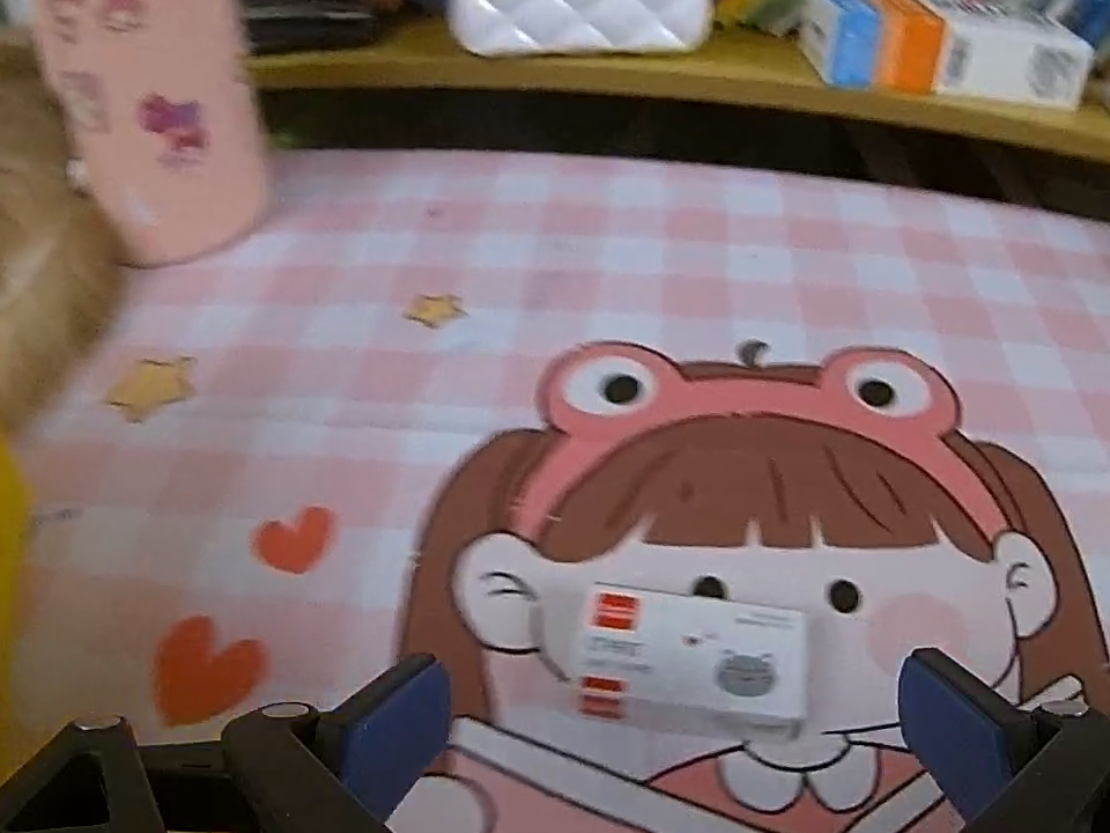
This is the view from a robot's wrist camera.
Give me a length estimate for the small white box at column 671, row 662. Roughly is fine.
About 2 in.
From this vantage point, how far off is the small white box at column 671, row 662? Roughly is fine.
About 8 in.
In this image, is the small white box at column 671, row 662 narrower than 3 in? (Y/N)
Y.
